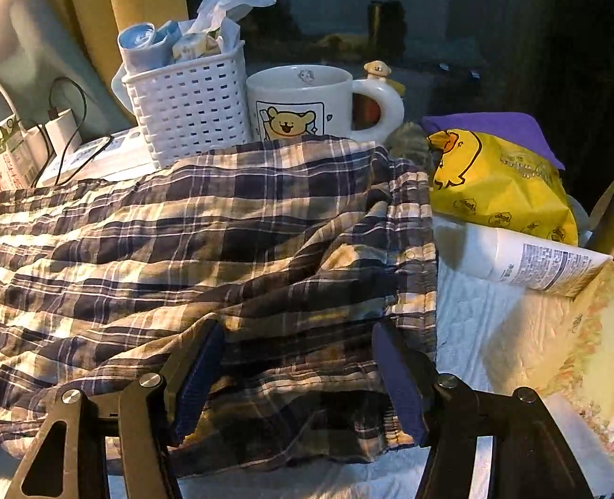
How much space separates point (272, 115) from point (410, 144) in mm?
118

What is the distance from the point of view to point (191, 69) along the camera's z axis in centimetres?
17.9

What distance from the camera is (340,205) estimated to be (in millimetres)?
164

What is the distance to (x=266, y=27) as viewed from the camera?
359 mm

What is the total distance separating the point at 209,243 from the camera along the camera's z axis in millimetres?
158

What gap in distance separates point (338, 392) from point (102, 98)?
395 millimetres

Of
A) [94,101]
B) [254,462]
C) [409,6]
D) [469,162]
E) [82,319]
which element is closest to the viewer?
[254,462]

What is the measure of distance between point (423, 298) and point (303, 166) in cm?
10.8

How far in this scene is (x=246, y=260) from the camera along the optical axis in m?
0.155

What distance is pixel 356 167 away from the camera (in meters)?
0.171

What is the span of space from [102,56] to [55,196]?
17.3 centimetres

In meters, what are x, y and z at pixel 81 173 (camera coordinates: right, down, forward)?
(-0.268, -0.088, 0.255)

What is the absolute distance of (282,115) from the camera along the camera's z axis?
22.1 cm

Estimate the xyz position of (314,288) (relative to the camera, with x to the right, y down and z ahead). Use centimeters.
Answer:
(0.3, 1.7, 12.3)

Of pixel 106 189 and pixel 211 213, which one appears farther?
pixel 106 189

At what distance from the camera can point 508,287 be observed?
166 millimetres

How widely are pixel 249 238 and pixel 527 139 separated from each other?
361mm

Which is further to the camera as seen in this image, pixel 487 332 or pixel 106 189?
pixel 106 189

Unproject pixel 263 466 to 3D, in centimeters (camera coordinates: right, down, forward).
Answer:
(-1.7, 9.2, 9.5)

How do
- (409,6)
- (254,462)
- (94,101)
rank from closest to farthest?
1. (254,462)
2. (94,101)
3. (409,6)

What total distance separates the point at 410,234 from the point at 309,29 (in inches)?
17.19

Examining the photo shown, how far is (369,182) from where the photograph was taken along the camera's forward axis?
0.166m
